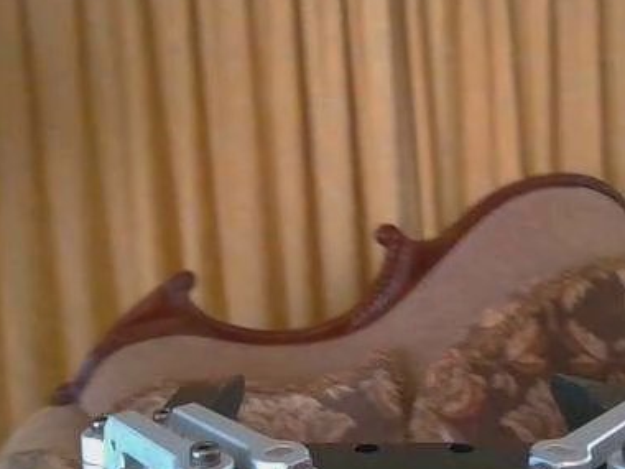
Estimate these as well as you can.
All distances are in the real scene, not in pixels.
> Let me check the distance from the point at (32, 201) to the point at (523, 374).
1.601 m
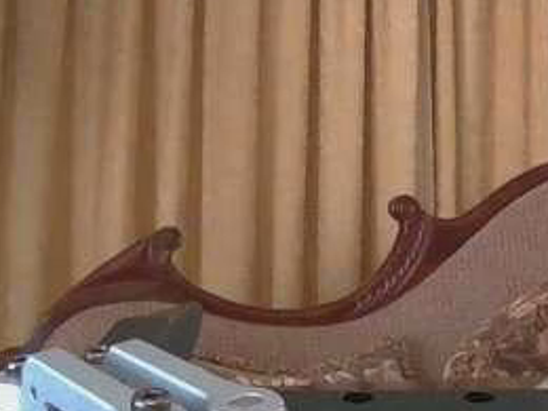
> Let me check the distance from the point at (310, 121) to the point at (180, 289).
0.798 m
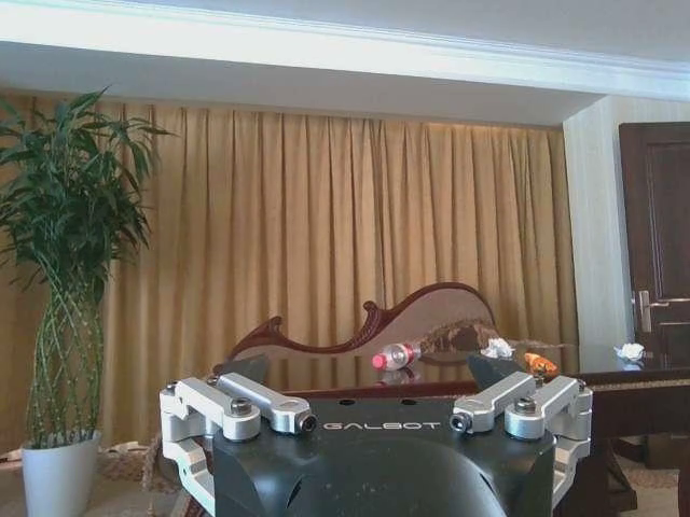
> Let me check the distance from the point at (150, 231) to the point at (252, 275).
0.706 m
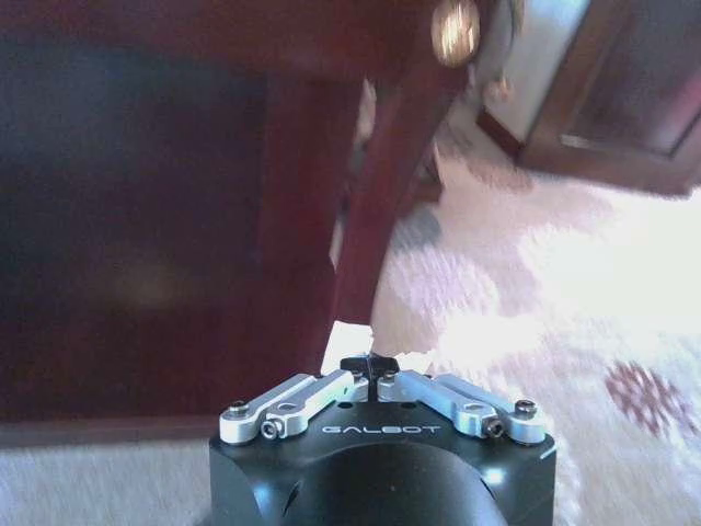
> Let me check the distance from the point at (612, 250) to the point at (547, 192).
0.389 m
